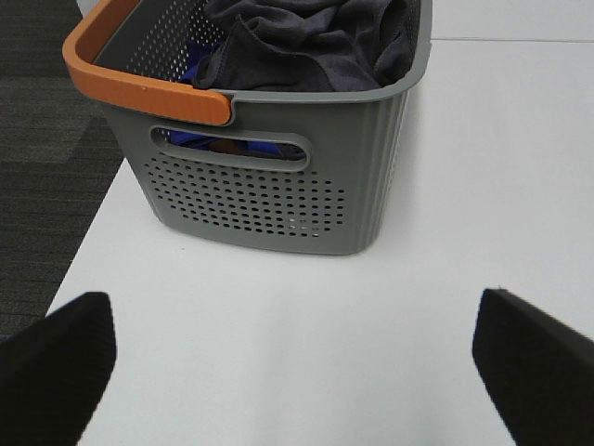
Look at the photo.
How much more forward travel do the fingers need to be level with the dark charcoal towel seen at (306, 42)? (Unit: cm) 43.8
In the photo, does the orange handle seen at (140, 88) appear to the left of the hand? Yes.
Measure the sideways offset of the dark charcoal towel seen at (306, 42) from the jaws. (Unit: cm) right by 1.9
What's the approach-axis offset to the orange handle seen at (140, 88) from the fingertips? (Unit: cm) 20.8
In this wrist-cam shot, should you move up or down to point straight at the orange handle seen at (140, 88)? up
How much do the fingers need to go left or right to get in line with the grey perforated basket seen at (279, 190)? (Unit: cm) left by 0.9
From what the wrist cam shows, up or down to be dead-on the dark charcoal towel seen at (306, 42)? up
